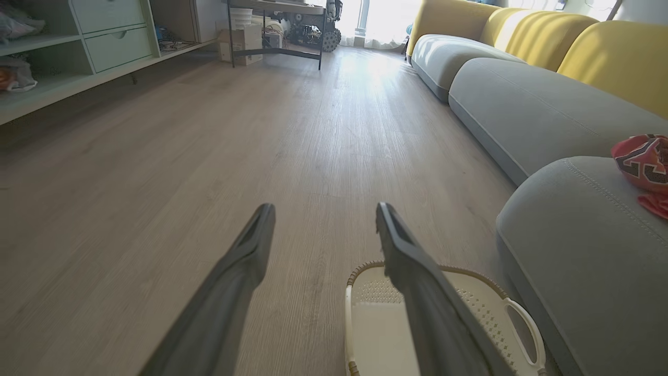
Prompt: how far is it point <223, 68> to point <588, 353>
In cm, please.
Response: 243 centimeters

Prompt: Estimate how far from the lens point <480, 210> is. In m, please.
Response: 0.90 meters

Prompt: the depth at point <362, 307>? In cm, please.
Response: 50 centimeters

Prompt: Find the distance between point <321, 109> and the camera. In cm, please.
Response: 153 centimeters

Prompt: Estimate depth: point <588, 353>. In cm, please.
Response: 39 centimeters

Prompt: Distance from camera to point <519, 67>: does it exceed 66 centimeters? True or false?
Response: true

